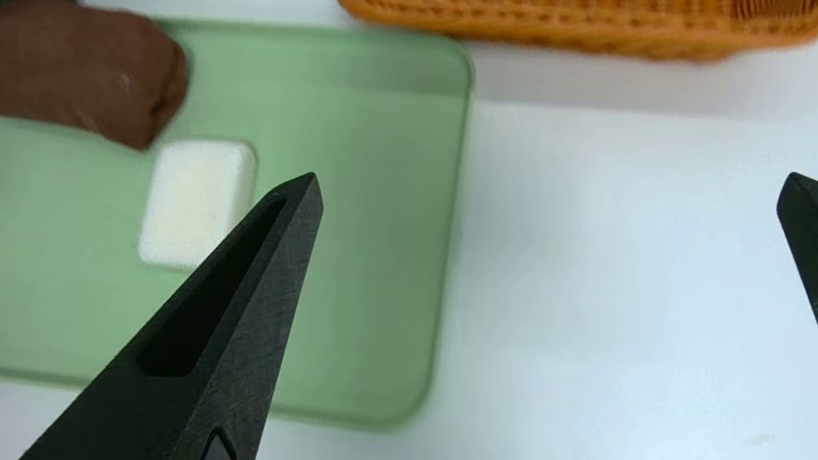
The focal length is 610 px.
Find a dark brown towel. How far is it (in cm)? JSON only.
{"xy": [79, 68], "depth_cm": 38.8}
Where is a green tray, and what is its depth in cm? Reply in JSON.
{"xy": [30, 293], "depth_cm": 40.9}
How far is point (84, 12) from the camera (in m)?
0.399
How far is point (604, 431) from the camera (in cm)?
36.5
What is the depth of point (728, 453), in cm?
35.7
